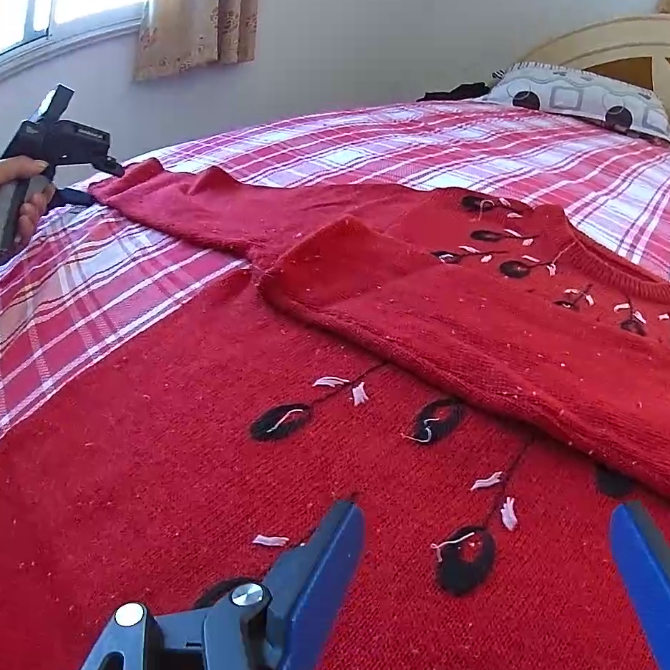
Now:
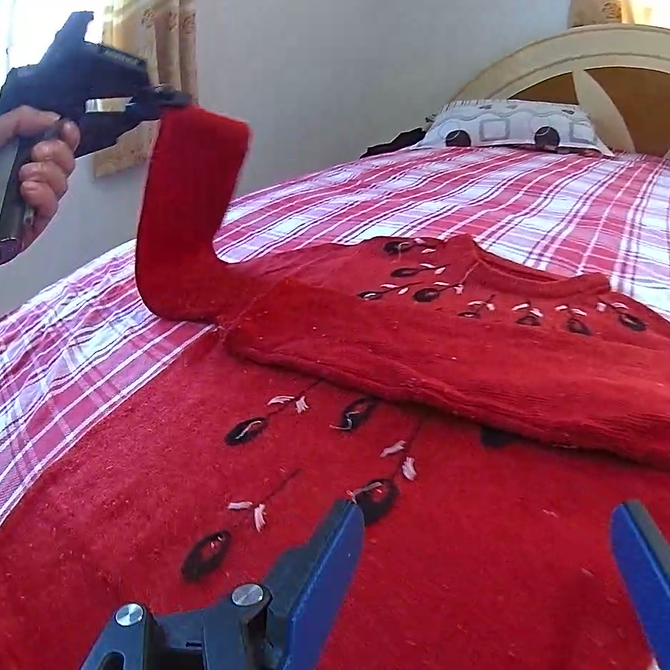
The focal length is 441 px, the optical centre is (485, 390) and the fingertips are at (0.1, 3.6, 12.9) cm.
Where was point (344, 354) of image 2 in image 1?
[419, 332]
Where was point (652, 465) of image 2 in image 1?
out of view
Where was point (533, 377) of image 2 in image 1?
[654, 408]
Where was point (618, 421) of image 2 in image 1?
out of view
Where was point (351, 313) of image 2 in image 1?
[426, 277]
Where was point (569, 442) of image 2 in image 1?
out of view
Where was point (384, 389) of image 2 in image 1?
[476, 394]
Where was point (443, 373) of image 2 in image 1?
[550, 383]
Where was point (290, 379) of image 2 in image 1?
[345, 353]
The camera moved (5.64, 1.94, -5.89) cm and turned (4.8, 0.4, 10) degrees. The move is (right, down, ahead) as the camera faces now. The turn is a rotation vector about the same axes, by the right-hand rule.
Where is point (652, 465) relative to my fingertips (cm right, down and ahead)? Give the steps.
Same point in image 1: out of view, so can't triangulate
Depth ≈ 21.0 cm
Right of the camera ≈ 8.5 cm
Down from the camera ≈ 3.8 cm
From the fingertips = (right, down, depth) - fingertips = (8.5, 3.8, 21.0) - (0.1, 3.6, 12.9) = (8.4, 0.2, 8.1) cm
If I closed now, would that point be between the fingertips? no
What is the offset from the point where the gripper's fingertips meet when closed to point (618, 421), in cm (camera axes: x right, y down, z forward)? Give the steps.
Same point in image 1: out of view, so can't triangulate
Depth ≈ 22.2 cm
Right of the camera ≈ 6.9 cm
Down from the camera ≈ 1.6 cm
From the fingertips = (right, down, depth) - fingertips = (6.9, 1.6, 22.2) - (0.1, 3.6, 12.9) = (6.8, -2.0, 9.3) cm
If I closed now, would that point be between the fingertips? no
